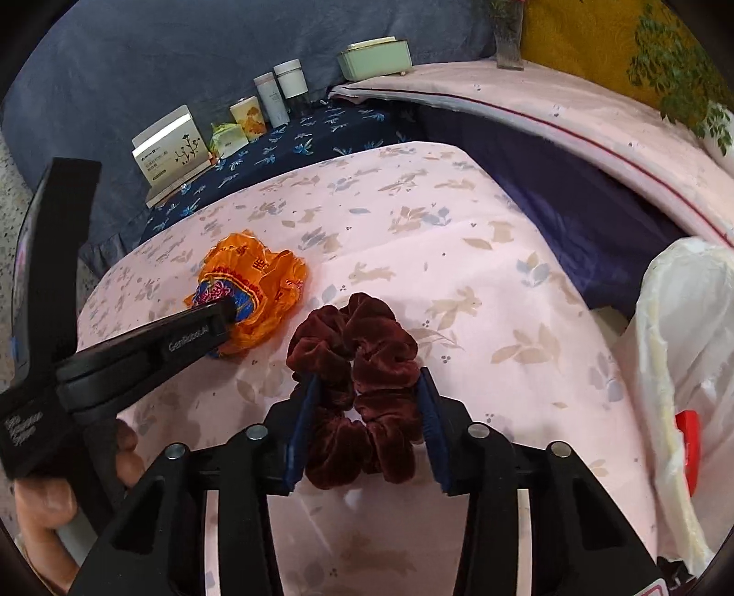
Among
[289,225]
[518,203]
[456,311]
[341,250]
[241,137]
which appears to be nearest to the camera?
[456,311]

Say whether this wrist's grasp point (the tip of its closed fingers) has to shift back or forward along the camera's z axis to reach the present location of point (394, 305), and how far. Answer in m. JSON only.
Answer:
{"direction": "forward", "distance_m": 0.030}

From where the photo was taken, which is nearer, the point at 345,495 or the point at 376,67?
the point at 345,495

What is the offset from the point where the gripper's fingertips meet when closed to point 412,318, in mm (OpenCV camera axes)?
(22, -31, 22)

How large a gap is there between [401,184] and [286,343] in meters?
0.171

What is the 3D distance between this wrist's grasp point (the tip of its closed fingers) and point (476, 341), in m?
0.055

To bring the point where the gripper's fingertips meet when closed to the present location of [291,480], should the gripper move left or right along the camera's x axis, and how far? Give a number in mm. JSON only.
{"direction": "left", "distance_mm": 21}

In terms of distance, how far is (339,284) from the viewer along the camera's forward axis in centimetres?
18.0

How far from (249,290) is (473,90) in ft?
1.423

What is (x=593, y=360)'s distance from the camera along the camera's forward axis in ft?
0.345

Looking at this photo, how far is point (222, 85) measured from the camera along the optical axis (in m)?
0.568

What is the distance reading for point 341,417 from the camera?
109 mm

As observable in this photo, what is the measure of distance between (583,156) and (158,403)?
461 mm

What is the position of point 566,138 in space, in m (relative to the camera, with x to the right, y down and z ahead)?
(0.227, -0.196, 0.224)

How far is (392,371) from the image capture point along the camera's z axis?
10.9 centimetres

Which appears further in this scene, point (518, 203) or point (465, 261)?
point (518, 203)

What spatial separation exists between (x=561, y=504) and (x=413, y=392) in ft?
0.236

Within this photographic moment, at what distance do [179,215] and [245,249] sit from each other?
0.469 m

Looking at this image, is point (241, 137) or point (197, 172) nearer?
point (197, 172)

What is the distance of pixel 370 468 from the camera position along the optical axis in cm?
9.6

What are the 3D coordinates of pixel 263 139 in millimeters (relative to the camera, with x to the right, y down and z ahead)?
(-293, -470, 653)

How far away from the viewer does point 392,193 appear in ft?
0.763

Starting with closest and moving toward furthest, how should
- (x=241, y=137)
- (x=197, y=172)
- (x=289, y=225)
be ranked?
(x=289, y=225)
(x=197, y=172)
(x=241, y=137)

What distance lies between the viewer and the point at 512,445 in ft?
0.223

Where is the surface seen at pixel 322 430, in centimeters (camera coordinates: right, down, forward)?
(-1.8, 4.6, 10.1)

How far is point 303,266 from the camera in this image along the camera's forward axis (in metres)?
0.179

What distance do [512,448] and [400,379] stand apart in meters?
0.052
